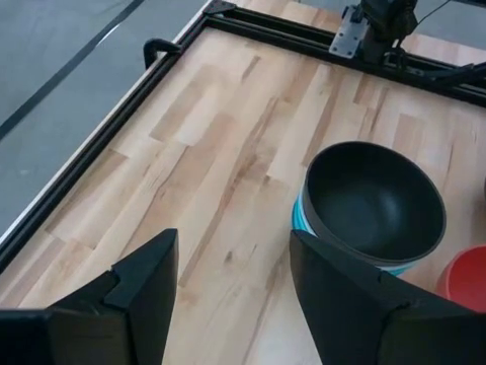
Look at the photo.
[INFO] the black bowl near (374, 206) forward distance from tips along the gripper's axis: 0.278 metres
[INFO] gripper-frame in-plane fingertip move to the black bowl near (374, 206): Right 0.201 metres / down 0.108 metres
